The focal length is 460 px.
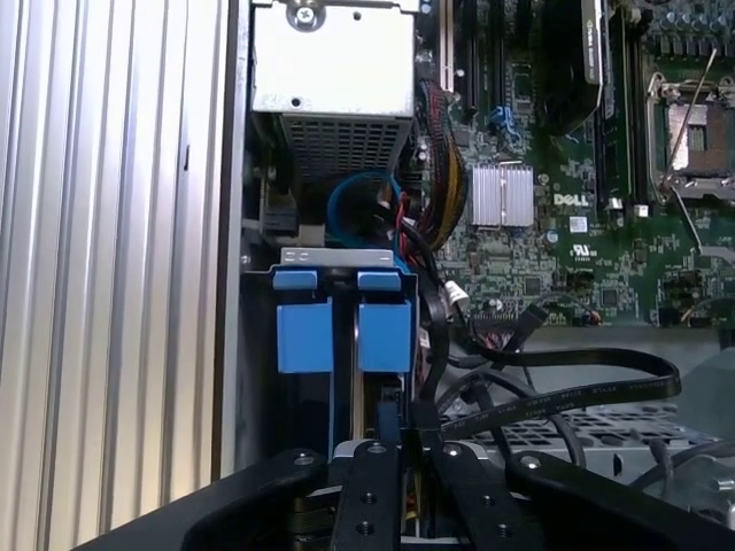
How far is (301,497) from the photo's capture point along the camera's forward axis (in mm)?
105

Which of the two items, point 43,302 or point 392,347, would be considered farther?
point 43,302

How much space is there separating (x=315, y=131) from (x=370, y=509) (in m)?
0.146

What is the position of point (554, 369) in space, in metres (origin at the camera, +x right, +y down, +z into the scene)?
(0.137, 0.065, 0.332)

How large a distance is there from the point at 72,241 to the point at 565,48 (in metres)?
0.357

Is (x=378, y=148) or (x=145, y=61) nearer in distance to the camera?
(x=378, y=148)

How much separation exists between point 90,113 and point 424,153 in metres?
0.247

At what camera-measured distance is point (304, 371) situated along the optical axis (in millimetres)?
173

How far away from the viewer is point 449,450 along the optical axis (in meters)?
0.120

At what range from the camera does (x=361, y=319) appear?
0.575 ft

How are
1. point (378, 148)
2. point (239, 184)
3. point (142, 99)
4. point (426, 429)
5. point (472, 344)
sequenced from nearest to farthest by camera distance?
1. point (426, 429)
2. point (239, 184)
3. point (378, 148)
4. point (472, 344)
5. point (142, 99)

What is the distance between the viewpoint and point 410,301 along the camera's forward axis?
0.592 ft

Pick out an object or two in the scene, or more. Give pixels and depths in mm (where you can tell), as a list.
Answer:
- black wire [574,395]
- seated disk [384,335]: 176 mm

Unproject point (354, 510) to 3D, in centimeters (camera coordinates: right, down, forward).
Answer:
(-0.3, 4.5, 8.9)

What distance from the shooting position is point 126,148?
1.086 ft

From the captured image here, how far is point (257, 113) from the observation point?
171 millimetres

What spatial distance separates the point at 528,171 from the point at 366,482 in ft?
0.907

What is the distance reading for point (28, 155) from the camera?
324 millimetres
